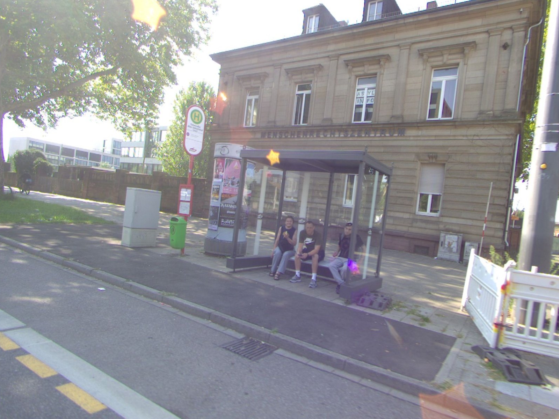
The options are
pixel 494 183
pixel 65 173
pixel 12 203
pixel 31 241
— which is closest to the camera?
pixel 31 241

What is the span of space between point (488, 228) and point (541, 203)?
26.2ft

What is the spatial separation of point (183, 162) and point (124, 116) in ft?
43.5

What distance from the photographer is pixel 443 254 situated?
13.0 m

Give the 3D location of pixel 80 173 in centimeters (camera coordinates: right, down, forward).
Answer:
(-1839, -320, 3314)

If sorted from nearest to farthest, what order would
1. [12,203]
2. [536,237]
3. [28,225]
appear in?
1. [536,237]
2. [28,225]
3. [12,203]

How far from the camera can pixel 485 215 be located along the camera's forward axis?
12.6 metres

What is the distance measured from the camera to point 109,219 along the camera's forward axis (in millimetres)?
15519

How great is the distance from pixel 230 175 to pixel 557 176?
22.0 ft

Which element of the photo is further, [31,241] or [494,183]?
[494,183]

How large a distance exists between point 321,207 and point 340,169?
9304 millimetres

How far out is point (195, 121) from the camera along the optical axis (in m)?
8.58

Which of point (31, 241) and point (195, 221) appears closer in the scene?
point (31, 241)

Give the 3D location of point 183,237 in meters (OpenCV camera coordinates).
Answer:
(-2.28, 0.65, 8.36)

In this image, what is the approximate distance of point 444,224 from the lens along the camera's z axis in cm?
1348

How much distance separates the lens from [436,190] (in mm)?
14012

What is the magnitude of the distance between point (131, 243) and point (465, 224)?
11725 mm

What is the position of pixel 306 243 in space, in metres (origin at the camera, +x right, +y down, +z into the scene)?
(0.56, 0.67, 6.97)

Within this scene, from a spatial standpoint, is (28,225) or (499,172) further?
(499,172)

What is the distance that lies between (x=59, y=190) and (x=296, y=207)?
2555 centimetres

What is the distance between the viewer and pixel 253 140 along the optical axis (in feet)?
64.2

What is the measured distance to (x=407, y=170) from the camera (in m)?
14.4

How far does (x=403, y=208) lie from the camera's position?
47.3ft
